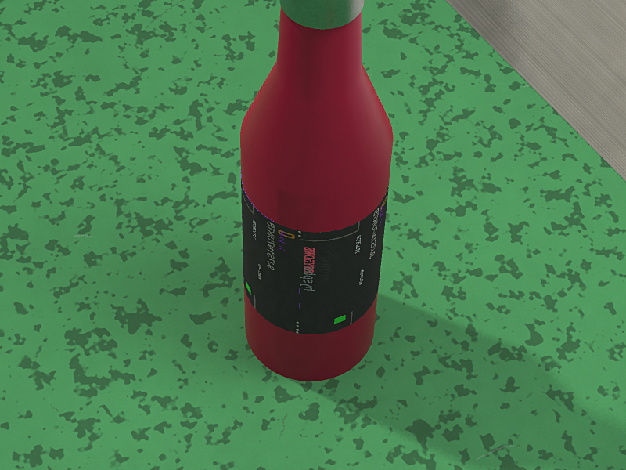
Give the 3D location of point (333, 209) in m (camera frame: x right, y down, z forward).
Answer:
(0.008, -0.010, 0.598)

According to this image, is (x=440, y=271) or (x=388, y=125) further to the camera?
(x=440, y=271)

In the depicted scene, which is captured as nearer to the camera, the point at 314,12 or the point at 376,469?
the point at 314,12

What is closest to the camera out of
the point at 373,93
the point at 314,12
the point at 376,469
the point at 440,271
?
the point at 314,12

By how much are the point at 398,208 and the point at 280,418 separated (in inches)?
5.12

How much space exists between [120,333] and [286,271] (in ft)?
0.380

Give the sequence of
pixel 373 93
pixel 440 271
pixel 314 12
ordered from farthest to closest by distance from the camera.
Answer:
pixel 440 271 > pixel 373 93 > pixel 314 12

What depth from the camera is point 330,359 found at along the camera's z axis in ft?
2.264

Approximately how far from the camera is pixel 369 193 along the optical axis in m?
0.603

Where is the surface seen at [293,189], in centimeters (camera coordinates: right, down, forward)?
(-0.7, -1.7, 59.0)

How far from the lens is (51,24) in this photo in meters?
0.827

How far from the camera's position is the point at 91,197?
76.0 centimetres

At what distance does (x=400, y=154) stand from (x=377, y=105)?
0.190 m

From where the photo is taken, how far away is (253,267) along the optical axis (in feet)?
2.142

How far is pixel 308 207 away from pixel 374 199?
0.029 m

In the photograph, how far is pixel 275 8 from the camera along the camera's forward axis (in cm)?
83.7

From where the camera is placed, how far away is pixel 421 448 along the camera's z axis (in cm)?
68.4

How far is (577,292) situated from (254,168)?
0.684ft

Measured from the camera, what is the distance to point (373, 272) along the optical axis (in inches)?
25.86

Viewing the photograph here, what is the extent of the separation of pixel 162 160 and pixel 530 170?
0.184 meters

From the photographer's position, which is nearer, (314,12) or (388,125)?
(314,12)

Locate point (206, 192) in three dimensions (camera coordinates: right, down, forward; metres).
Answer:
(-0.052, -0.021, 0.764)

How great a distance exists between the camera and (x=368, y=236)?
627 mm
